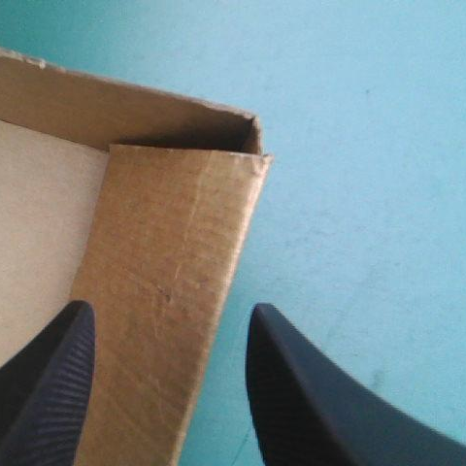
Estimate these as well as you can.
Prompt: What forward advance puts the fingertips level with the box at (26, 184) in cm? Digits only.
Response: 11.8

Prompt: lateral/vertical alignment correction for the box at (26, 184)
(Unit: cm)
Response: left: 6.9 / up: 0.3

